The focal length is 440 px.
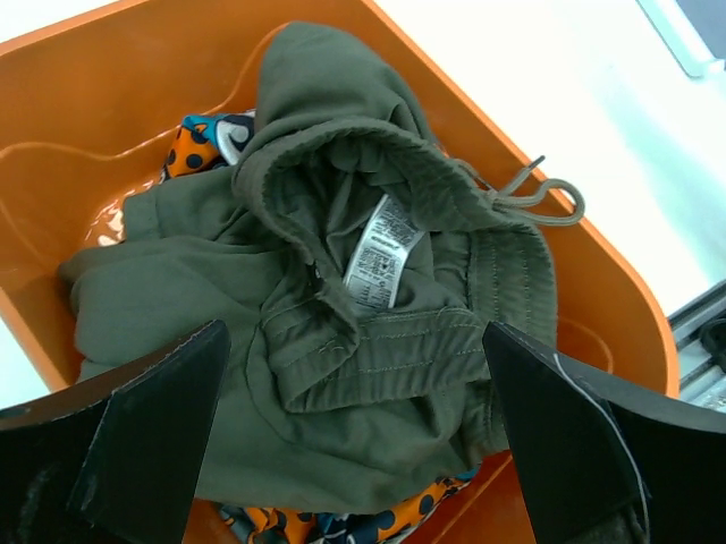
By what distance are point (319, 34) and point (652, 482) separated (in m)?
0.264

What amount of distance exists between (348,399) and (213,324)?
0.121 meters

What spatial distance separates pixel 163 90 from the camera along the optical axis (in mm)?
316

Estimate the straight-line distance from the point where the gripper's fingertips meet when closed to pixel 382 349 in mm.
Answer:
103

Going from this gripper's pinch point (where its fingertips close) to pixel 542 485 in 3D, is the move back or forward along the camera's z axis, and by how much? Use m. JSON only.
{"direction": "back", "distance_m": 0.043}

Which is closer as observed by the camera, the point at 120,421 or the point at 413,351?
the point at 120,421

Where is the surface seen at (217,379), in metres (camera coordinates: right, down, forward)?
(-0.046, 0.032, 0.139)

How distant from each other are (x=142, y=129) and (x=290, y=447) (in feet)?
0.844

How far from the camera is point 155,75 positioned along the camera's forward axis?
30.1cm

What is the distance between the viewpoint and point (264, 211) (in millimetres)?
204

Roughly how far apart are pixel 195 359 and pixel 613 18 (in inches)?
28.75

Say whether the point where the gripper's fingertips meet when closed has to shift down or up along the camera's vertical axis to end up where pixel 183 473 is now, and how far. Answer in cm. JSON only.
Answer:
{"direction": "down", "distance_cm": 3.1}

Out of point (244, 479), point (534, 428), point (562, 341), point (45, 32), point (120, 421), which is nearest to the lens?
point (120, 421)

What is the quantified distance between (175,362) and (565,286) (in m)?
0.260

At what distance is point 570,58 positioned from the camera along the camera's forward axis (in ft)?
1.843

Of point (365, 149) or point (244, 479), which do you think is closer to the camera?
point (244, 479)

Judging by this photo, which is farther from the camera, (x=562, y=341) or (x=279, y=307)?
(x=562, y=341)

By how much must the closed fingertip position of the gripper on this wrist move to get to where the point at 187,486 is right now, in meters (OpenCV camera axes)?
(-0.045, 0.036, -0.033)

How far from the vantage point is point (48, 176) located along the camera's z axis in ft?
0.954

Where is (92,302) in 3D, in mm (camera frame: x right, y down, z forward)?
(-124, 12, 200)

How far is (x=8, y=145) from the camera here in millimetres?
256

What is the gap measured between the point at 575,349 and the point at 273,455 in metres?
0.210

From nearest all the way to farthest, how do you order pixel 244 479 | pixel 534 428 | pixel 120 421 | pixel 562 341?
pixel 120 421, pixel 534 428, pixel 244 479, pixel 562 341

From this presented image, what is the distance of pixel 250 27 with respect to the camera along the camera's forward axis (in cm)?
32.0

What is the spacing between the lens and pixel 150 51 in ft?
0.935

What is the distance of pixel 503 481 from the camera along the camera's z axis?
299 mm

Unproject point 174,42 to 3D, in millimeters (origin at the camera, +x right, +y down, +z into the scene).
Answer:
(-127, -156, 292)
